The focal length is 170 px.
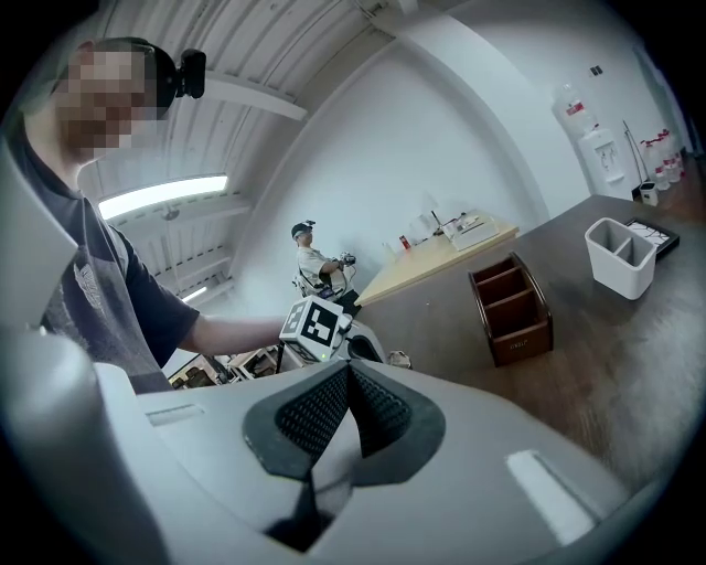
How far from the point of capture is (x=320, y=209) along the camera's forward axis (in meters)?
1.98

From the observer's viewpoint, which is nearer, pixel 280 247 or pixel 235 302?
pixel 280 247

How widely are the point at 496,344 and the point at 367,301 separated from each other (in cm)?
84.6

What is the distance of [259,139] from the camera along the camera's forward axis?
1.62 meters

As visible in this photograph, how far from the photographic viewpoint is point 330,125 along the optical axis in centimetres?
143.8

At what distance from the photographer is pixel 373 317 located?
73.6 cm

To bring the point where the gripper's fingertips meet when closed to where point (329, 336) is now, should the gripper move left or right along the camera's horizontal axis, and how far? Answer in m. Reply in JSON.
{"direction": "left", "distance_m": 0.025}

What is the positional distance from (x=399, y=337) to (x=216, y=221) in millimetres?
3449

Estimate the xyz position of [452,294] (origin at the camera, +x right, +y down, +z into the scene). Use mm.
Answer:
(323, 47, 482)

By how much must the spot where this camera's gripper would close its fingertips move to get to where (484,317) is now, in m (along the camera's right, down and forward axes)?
(0.211, 0.005, 0.105)

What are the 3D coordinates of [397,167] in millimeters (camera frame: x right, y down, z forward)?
(450, -1094, 1414)

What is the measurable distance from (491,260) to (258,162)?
281.6 cm

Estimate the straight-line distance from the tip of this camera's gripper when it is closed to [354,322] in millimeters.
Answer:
194

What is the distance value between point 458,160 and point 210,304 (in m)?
5.58

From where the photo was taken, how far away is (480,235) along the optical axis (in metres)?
0.64

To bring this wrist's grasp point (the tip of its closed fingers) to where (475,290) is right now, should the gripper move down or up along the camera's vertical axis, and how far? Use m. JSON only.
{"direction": "up", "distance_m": 0.034}

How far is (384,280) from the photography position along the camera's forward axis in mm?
1127

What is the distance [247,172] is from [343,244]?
185.6cm

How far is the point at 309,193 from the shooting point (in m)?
1.94

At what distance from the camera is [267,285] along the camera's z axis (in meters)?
3.20

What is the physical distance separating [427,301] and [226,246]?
4.18 meters

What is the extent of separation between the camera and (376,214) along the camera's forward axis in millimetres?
1718

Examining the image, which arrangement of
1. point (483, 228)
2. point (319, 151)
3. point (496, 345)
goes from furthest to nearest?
point (319, 151) > point (483, 228) > point (496, 345)

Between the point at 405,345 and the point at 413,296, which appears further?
the point at 413,296

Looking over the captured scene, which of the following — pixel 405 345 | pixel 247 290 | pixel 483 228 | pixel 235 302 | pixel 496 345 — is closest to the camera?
pixel 496 345

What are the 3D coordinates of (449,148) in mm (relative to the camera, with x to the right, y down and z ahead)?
(880, -1176, 1138)

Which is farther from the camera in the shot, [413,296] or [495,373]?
[413,296]
